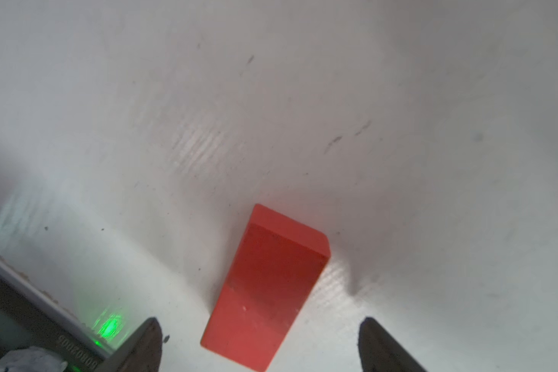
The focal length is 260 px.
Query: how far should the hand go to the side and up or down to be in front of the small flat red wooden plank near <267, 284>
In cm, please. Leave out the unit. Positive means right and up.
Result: (0.8, 1.3)
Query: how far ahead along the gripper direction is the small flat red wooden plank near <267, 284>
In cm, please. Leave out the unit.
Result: 0.5
